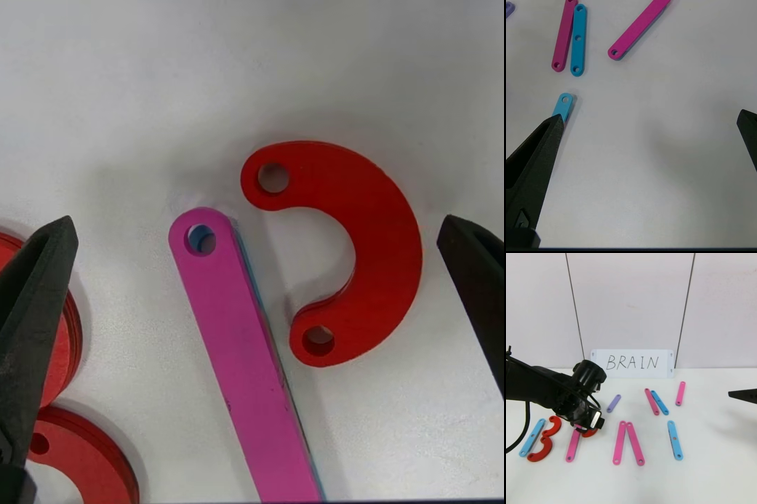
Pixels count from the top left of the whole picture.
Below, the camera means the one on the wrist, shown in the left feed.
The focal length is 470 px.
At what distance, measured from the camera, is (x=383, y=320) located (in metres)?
0.138

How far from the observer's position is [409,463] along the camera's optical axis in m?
0.157

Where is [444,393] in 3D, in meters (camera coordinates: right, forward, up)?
(0.060, 0.149, -0.044)

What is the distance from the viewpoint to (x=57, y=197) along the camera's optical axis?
154 mm

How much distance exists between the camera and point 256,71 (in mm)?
134

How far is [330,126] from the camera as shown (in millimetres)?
135

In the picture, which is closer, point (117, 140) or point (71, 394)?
point (117, 140)

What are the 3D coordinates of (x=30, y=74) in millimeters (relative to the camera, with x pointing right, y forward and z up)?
(-71, 145, 57)

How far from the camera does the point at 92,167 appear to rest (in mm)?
149

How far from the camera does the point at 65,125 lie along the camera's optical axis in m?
0.147

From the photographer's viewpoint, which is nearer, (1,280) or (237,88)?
(1,280)

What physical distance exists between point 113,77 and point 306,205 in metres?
0.071

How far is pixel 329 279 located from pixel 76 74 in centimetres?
10.1

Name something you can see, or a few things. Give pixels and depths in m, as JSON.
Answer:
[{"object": "pink bar", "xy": [241, 356], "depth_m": 0.146}]

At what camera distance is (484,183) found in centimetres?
13.2

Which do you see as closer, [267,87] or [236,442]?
[267,87]

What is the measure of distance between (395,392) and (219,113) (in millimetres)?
103

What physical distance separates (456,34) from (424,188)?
4.1 cm
